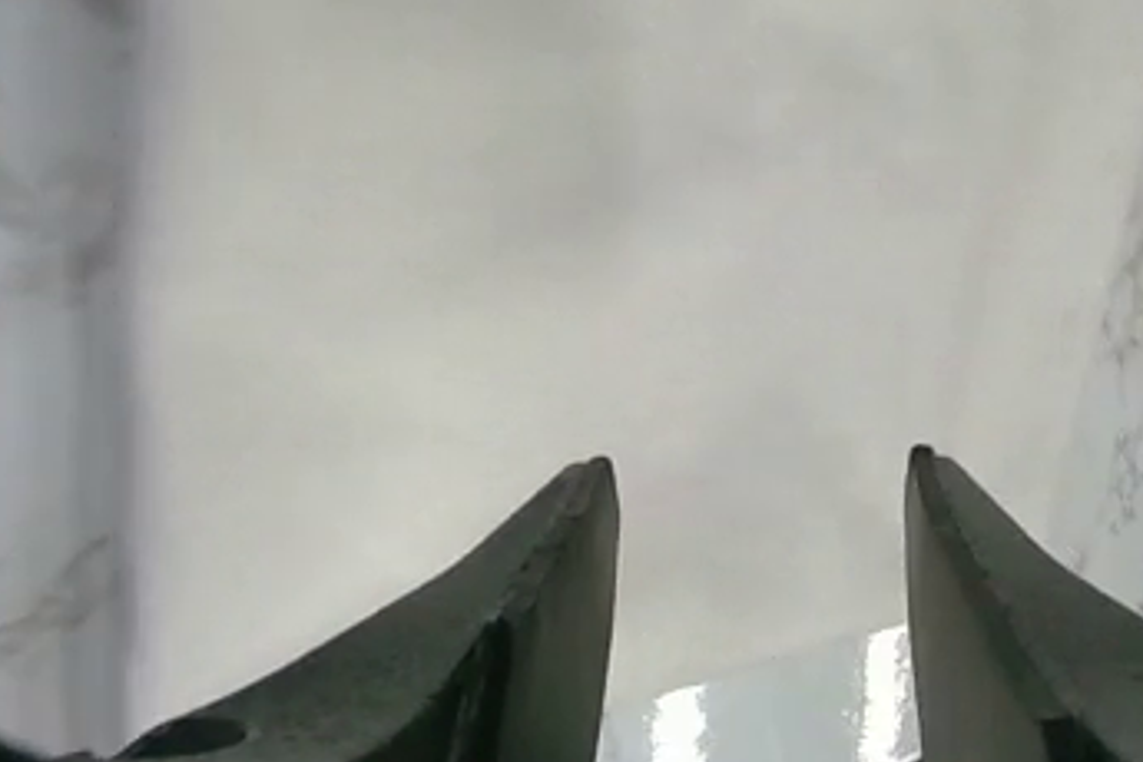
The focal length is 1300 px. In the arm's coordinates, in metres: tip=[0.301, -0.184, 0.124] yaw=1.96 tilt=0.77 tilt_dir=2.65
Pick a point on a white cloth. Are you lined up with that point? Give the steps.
White cloth: pixel (651, 97)
Spot straight below the gripper: (364, 211)
Gap right in the picture ≈ 0.062 m
Gap up in the picture ≈ 0.011 m
Picture right, in the arm's axes = (cos(yaw), sin(yaw)) = (cos(1.96), sin(1.96)) = (-0.379, 0.925)
Picture up, in the arm's axes = (-sin(yaw), cos(yaw)) = (-0.925, -0.379)
Move = gap right * picture right + gap up * picture up = 0.062 * (-0.379, 0.925) + 0.011 * (-0.925, -0.379) = (-0.034, 0.053) m
Target = tip + move = (0.301, -0.184) + (-0.034, 0.053) = (0.267, -0.131) m
Distance to move = sqrt((-0.034)^2 + 0.053^2) = 0.063 m
Lined up (within 0.02 m)? 0.063 >= 0.02, so no
